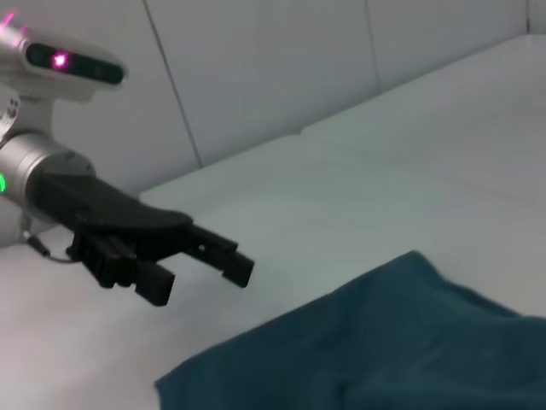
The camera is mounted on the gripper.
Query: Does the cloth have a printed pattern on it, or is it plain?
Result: The cloth looks plain, with no printed pattern visible.
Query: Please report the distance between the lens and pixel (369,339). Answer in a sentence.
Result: Pixel (369,339) lies at roughly 397 mm from the camera.
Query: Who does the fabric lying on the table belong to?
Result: The photo can't tell us who owns the fabric.
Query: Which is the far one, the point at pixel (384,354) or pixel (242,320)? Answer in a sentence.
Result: Seen from the camera, of the point at pixel (384,354) and pixel (242,320) the further one is pixel (242,320).
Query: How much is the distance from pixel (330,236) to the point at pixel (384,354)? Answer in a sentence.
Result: The vector from pixel (330,236) to the point at pixel (384,354) has a length of 190 mm.
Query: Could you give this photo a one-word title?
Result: Reaching
